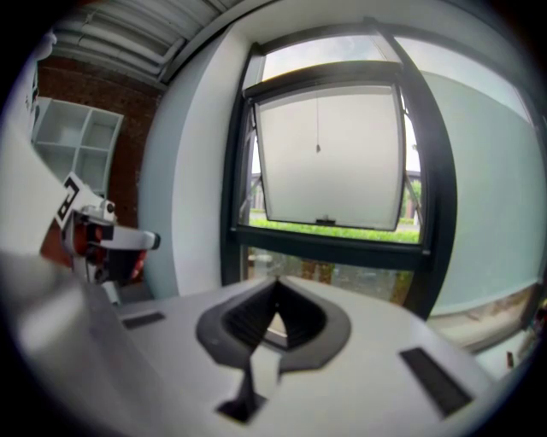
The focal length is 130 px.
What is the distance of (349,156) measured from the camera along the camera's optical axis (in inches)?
23.04

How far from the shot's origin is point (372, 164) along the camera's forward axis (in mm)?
544

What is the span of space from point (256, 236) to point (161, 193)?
46.0 centimetres

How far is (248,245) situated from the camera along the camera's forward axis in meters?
0.61

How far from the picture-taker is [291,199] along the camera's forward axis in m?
0.81

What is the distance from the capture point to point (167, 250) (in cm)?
43.2

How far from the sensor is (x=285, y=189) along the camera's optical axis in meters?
0.81

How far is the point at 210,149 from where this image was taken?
536mm

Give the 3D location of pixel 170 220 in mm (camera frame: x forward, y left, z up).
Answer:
(411, 401, -25)

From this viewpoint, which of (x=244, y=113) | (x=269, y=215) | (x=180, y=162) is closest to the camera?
(x=180, y=162)

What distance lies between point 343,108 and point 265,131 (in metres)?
0.47

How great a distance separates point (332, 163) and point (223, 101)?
0.69 meters

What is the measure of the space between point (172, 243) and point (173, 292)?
0.24m

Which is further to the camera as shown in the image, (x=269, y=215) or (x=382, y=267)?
(x=269, y=215)

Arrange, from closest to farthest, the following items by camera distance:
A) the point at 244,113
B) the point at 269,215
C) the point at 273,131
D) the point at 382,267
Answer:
the point at 382,267 < the point at 244,113 < the point at 273,131 < the point at 269,215

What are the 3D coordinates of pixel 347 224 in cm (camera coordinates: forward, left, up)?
(67.7, -40.7, -5.6)

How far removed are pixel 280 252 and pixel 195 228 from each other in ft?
1.26

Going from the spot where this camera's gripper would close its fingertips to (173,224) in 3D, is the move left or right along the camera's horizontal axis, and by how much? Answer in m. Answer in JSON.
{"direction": "left", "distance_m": 0.381}

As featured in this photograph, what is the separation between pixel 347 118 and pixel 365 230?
0.61 meters

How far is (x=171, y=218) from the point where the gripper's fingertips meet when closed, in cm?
49.2

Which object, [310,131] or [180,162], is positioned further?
[310,131]

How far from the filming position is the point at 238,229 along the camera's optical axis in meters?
0.61

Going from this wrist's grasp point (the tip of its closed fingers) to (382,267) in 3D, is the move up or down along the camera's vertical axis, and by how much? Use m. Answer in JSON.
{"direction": "down", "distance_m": 0.133}

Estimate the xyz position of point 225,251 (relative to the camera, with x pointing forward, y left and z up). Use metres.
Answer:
(0.632, 0.264, -0.194)

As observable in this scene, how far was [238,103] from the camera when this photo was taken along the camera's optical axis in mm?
587

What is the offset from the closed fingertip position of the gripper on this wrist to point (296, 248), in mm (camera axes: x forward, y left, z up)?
(386, -87, -83)

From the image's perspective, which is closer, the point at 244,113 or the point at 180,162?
the point at 180,162
